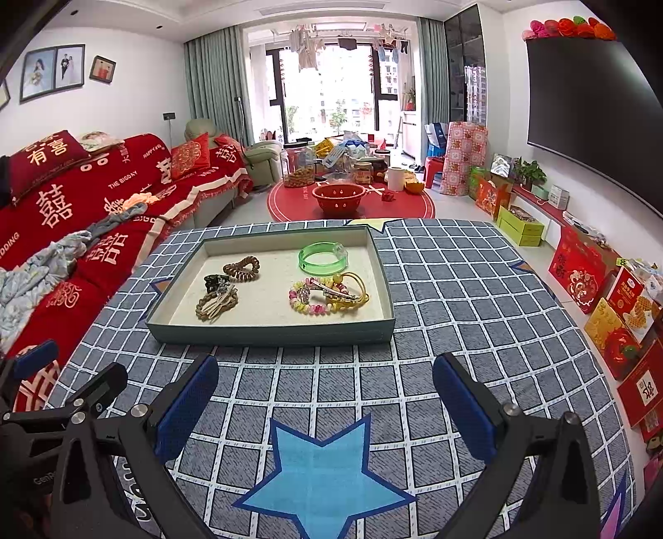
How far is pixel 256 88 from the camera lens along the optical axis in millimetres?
2932

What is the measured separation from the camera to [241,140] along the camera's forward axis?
283.4cm

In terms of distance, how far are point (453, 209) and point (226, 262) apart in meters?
2.088

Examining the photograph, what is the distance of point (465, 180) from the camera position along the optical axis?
2125mm

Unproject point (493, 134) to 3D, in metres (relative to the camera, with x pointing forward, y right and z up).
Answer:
(1.789, 1.677, 1.480)

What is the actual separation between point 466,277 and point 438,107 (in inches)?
130.97

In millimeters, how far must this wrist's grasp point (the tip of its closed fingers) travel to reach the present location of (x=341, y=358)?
124

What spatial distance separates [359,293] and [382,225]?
0.214 meters

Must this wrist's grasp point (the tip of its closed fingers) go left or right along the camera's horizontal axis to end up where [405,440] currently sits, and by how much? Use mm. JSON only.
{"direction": "right", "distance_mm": 65}

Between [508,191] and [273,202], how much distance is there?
194.7 centimetres

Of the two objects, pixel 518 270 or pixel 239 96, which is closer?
pixel 518 270

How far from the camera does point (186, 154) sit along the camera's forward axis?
174.9cm

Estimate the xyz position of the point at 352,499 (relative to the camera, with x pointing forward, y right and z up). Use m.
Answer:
(0.137, 0.020, -0.159)

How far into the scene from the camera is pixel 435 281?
33.4 cm

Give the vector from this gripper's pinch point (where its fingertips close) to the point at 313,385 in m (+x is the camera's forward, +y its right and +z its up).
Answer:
(0.095, -0.012, -0.058)

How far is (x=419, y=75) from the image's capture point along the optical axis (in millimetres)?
2274

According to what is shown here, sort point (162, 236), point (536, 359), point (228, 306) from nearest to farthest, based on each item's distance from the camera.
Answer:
point (536, 359) → point (228, 306) → point (162, 236)

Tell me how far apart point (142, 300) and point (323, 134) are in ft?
15.121

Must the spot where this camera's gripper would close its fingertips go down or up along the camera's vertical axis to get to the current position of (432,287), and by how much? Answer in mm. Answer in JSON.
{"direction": "up", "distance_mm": 30}

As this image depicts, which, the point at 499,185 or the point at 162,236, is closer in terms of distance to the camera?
the point at 162,236

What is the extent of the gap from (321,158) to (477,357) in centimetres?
135.6

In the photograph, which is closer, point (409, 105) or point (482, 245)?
point (482, 245)

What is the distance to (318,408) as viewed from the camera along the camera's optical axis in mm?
204

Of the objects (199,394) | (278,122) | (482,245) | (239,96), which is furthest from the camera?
(278,122)

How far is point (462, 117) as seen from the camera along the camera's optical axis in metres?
2.203

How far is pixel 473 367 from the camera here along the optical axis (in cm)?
21.7

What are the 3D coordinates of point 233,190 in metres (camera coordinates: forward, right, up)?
(2.027, -0.800, 0.811)
